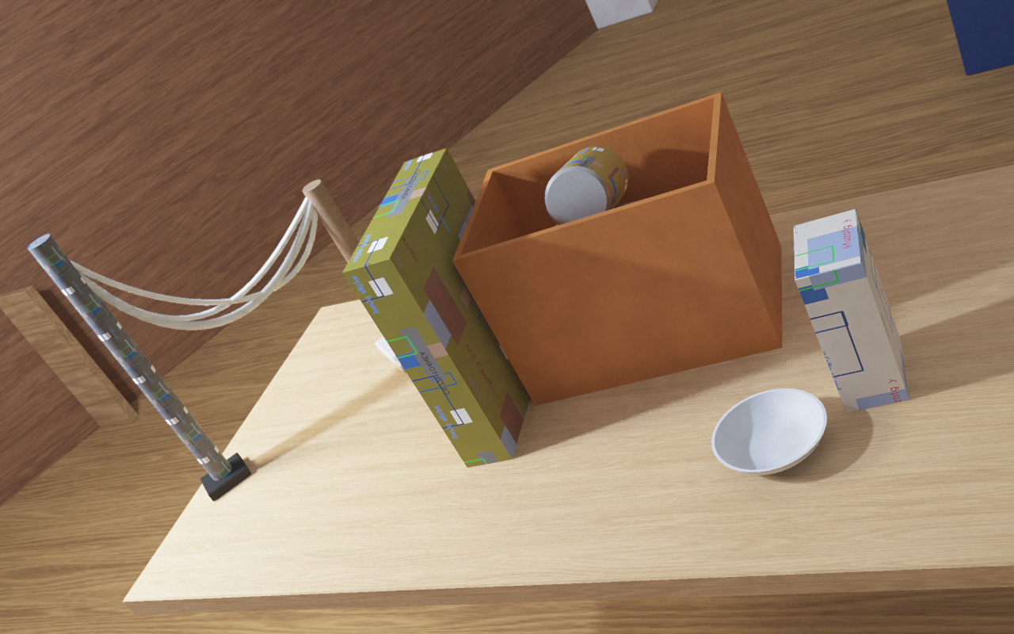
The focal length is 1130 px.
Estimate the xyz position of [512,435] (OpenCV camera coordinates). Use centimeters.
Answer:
(0.6, 13.6, 129.5)

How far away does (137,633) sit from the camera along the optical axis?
2.51 m

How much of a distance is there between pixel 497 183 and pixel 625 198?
158 mm

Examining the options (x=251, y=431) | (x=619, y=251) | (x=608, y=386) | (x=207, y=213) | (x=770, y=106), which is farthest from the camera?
(x=207, y=213)

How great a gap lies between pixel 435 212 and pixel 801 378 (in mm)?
432

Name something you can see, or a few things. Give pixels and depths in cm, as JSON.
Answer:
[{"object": "can", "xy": [586, 185], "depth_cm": 121.4}]

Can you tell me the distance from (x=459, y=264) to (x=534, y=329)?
0.378ft

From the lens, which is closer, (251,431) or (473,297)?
(473,297)

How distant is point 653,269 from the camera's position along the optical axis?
3.922ft

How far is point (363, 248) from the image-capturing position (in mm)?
1189

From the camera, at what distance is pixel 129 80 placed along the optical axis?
3.31 m

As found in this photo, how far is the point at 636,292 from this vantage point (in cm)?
121.7

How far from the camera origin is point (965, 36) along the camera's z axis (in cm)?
275.4

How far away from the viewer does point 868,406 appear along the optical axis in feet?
3.59

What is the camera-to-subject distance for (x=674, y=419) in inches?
47.69

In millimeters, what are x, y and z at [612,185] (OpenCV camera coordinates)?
(115, -143, 1229)

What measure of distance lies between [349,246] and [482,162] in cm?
230.8

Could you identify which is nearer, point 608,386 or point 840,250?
point 840,250
